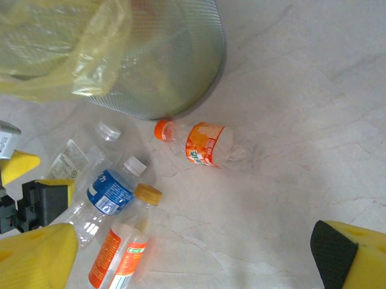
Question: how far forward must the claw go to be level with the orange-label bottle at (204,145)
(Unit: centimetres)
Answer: About 19.9 cm along the axis.

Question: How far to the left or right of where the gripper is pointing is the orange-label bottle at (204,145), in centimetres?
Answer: About 1.6 cm to the right, I think.

